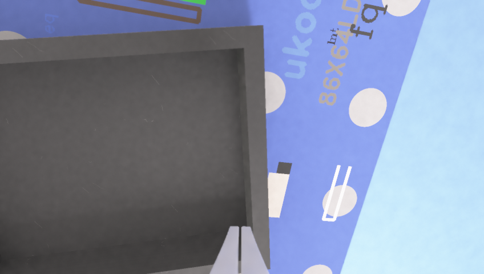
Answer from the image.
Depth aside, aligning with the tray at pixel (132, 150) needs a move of 2 inches left and 0 inches up.
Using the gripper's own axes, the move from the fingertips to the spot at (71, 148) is 3 inches left, 1 inch up and 2 inches forward.
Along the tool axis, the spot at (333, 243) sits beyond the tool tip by 2 inches.
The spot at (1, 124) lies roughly 4 inches from the fingertips.
